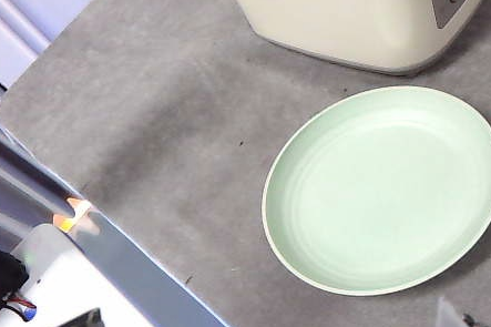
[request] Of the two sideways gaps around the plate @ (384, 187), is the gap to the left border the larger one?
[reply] Yes.
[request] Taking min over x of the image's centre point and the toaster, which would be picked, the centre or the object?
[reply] The centre.
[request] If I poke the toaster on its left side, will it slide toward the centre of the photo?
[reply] No.
